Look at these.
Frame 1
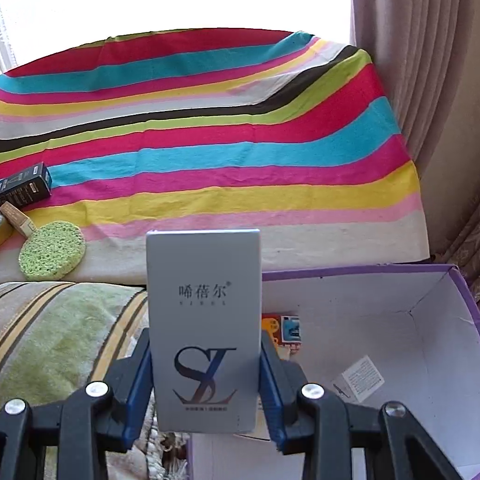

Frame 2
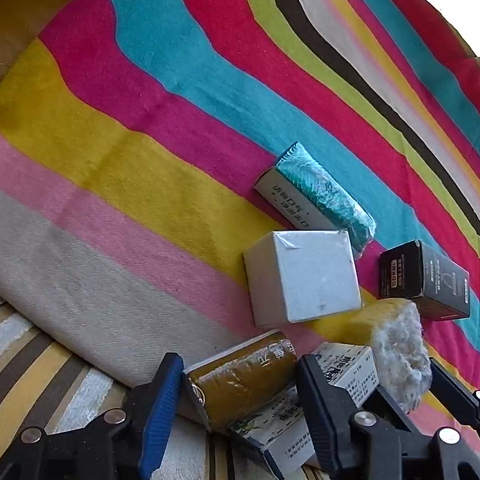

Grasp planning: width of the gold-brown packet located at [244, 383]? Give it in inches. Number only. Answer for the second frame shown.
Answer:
1.0
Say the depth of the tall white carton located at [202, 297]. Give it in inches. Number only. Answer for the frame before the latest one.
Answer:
3.8
